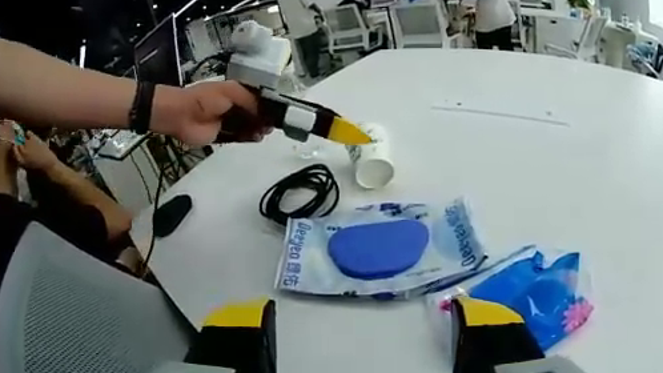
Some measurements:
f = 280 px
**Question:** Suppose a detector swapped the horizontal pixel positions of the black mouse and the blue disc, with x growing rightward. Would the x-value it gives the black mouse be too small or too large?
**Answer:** too large

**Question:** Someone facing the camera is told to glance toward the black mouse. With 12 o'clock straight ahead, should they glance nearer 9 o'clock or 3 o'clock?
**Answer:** 3 o'clock

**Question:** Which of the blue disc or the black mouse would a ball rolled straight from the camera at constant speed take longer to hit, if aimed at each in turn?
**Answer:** the black mouse

